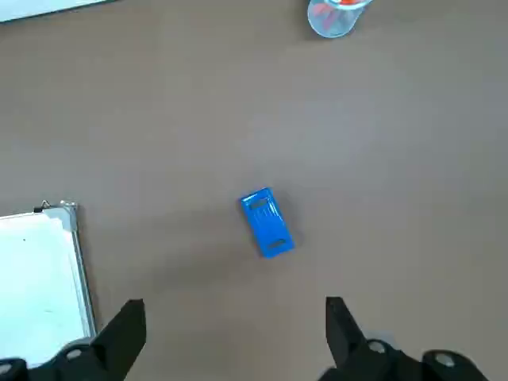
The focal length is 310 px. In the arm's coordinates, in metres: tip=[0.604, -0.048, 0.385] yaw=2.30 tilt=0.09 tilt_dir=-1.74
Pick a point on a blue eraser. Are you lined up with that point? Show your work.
Blue eraser: at (262, 210)
Spot straight below the gripper: (262, 216)
Error right in the picture ~ 0.000 m
Error up in the picture ~ 0.008 m
Picture right, in the arm's axes = (cos(yaw), sin(yaw)) = (cos(2.30), sin(2.30)) = (-0.666, 0.746)
Picture up, in the arm's axes = (-sin(yaw), cos(yaw)) = (-0.746, -0.666)
Move = error right * picture right + error up * picture up = 0.000 * (-0.666, 0.746) + 0.008 * (-0.746, -0.666) = (-0.006, -0.005) m
New position = tip + move = (0.604, -0.048) + (-0.006, -0.005) = (0.598, -0.053) m
Length of the move = sqrt((-0.006)**2 + (-0.005)**2) = 0.008 m
Lined up (within 0.02 m)? 0.008 < 0.02, so yes
